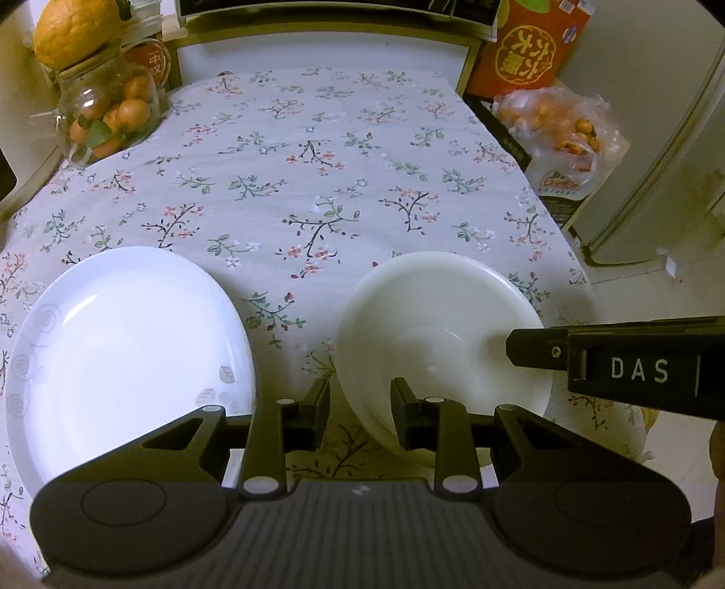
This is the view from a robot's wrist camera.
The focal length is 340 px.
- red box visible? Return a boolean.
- True
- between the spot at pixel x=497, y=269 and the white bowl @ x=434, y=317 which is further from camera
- The spot at pixel x=497, y=269.
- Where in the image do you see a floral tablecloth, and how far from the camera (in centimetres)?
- x=317, y=181, 27.3 centimetres
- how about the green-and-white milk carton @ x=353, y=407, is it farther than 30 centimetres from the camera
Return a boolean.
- I can't find the green-and-white milk carton in this picture.
